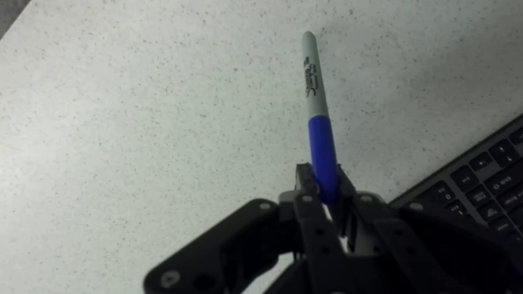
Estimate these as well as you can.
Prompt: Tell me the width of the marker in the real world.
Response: 1.1 cm

